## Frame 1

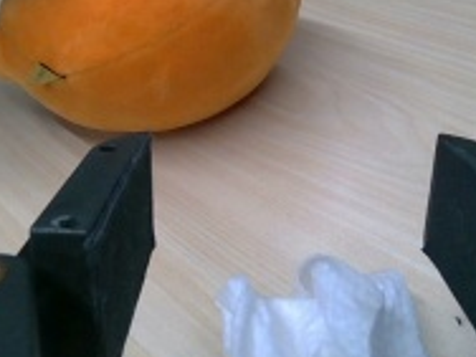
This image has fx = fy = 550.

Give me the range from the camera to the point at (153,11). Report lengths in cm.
20.6
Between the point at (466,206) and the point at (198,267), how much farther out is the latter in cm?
13.7
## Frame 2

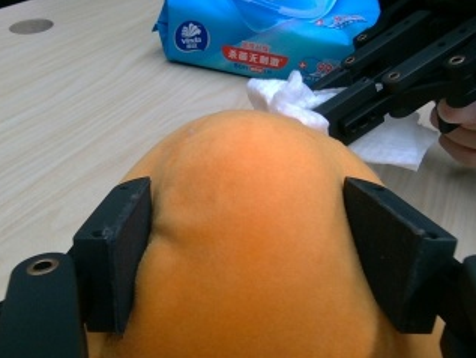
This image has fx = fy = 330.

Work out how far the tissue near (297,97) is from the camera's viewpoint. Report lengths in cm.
15.0
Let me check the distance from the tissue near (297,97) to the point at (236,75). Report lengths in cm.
18.3
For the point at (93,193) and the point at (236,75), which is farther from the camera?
point at (236,75)
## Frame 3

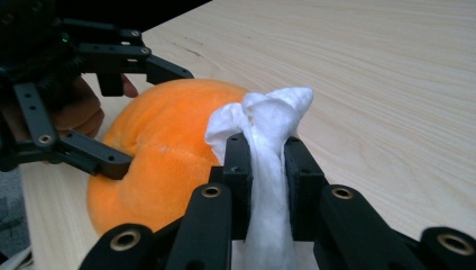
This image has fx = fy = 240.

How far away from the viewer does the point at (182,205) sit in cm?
9.6
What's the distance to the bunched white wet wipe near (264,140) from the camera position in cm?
9.5
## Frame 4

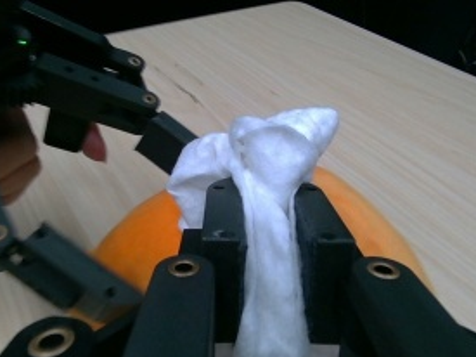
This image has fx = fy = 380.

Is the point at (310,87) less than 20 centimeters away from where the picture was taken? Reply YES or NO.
NO.
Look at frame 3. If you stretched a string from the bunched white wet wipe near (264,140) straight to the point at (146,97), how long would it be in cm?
8.4
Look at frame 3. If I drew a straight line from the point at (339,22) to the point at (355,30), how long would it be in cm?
3.6
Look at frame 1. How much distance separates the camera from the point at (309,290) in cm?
16.6
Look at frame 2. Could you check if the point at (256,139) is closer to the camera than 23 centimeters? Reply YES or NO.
YES.
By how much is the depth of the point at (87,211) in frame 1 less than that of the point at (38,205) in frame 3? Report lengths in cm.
14.8
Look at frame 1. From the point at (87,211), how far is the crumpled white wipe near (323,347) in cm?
10.0
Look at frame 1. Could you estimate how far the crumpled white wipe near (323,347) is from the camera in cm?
15.4
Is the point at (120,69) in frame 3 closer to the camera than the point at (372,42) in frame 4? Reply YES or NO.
YES.
